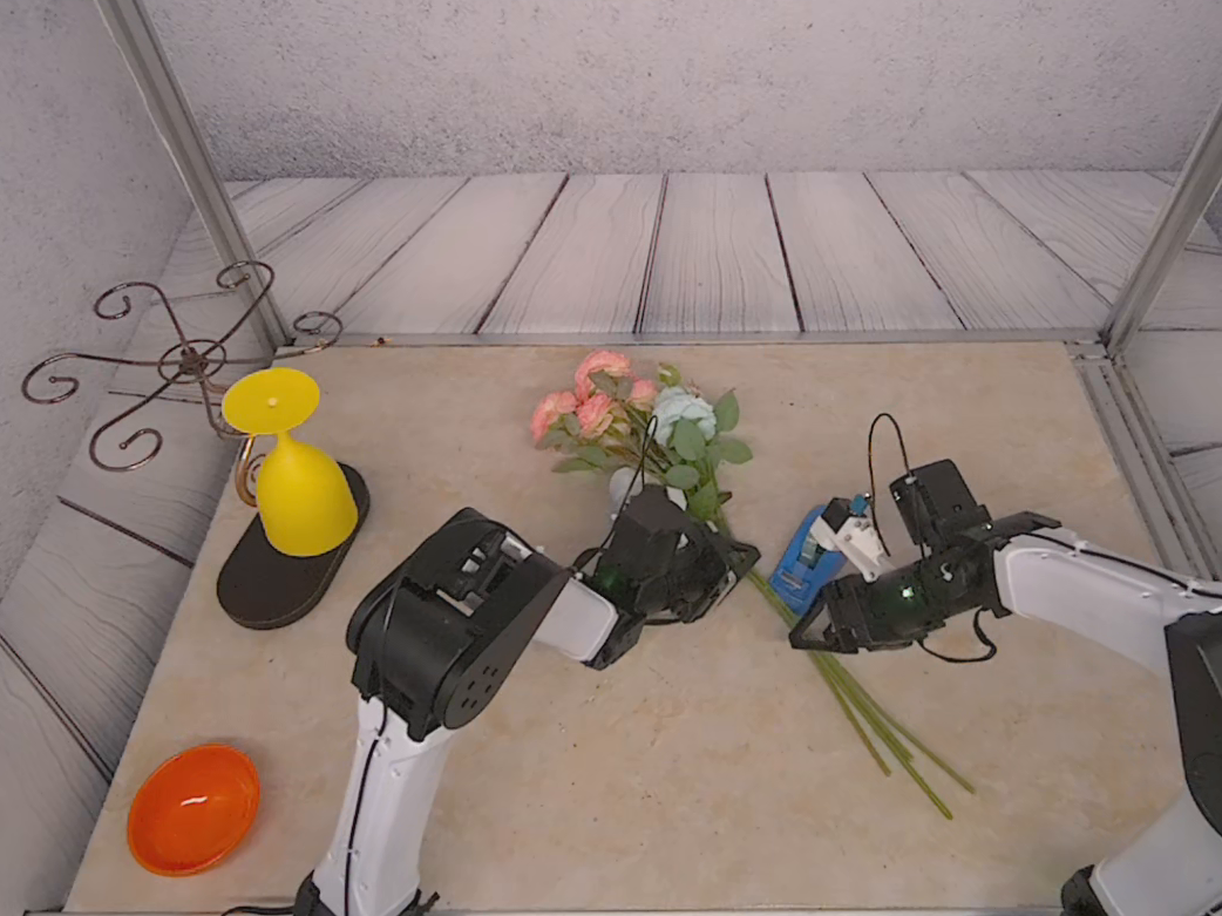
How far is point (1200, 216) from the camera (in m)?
1.090
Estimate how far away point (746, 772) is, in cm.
85.9
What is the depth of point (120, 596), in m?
0.909
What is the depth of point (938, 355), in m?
1.226
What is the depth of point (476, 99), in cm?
100.9
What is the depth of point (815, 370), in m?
1.205
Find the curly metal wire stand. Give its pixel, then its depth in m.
(201, 361), 0.783 m
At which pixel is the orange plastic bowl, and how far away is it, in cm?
(196, 808), 81.5 cm
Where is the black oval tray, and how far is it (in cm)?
(236, 567), 99.2 cm
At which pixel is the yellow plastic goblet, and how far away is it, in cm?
(306, 506), 78.1 cm
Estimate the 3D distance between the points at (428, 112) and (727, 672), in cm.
71.0
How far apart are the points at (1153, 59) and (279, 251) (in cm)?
107.0
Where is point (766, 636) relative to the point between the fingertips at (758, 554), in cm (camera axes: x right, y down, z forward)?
0.3, 7.9, -4.7
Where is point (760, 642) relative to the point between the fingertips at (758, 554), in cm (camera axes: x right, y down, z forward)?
-0.3, 8.5, -4.8
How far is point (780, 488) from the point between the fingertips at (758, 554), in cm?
11.4
